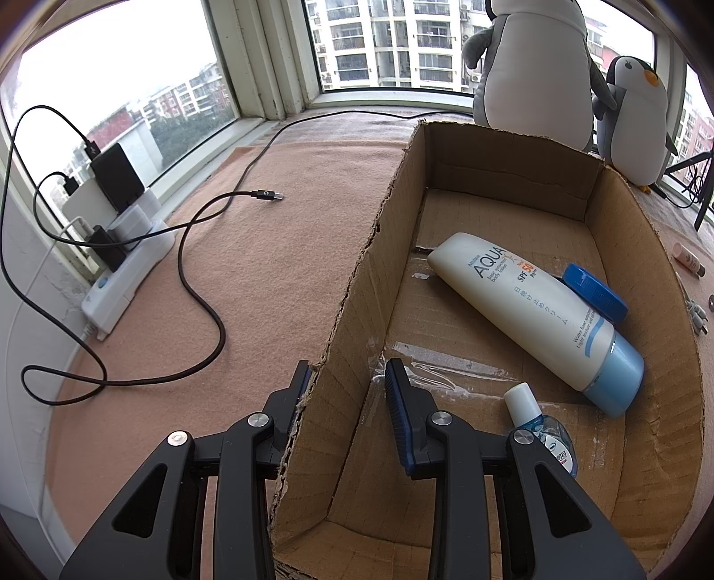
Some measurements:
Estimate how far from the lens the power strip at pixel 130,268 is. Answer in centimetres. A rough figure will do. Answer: Around 19 cm.
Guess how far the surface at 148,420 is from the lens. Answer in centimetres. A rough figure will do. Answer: Around 13 cm.
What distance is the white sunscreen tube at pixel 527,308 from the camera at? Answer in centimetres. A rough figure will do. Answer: Around 11 cm.
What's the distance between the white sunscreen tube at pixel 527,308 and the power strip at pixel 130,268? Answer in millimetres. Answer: Around 296 mm.
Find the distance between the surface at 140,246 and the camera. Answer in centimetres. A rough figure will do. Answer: Around 20 cm.
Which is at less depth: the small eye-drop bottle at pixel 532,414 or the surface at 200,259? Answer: The small eye-drop bottle at pixel 532,414.
